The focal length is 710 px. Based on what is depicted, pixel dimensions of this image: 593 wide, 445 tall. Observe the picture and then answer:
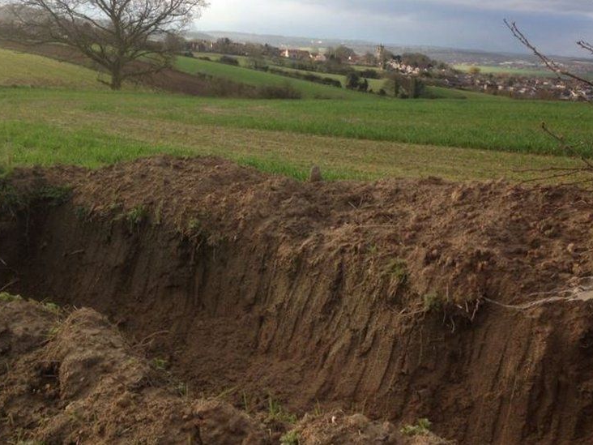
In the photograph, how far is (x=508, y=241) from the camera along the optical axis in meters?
5.69

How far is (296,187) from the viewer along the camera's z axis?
25.0 feet

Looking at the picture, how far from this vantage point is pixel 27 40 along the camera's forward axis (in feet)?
130

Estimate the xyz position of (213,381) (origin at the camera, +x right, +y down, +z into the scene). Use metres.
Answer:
(-0.70, 1.35, 6.00)

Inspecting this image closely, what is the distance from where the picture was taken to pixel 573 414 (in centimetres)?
478

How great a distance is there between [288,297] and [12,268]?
384cm

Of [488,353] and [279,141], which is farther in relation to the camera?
[279,141]

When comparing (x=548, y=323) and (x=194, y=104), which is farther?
(x=194, y=104)

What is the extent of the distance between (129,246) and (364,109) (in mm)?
25375

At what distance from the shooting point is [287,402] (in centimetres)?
554

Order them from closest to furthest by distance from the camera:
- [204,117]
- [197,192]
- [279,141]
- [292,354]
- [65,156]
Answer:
[292,354] < [197,192] < [65,156] < [279,141] < [204,117]

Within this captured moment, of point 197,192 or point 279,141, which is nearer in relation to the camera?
point 197,192

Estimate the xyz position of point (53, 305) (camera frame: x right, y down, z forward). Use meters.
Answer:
(-2.05, 0.70, 5.95)

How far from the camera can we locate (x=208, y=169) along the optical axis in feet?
27.2

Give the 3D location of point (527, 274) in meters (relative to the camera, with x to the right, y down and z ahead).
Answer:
(1.68, 0.38, 5.19)

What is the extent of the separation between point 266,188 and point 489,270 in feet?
9.46

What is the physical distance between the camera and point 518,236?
579cm

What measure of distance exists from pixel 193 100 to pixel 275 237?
28.3 metres

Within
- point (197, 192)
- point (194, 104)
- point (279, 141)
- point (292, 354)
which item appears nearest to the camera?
point (292, 354)

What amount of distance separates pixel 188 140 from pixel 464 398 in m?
14.9

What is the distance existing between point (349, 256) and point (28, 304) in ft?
8.51

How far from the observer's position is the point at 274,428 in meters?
3.91

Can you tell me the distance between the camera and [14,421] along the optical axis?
13.8 feet
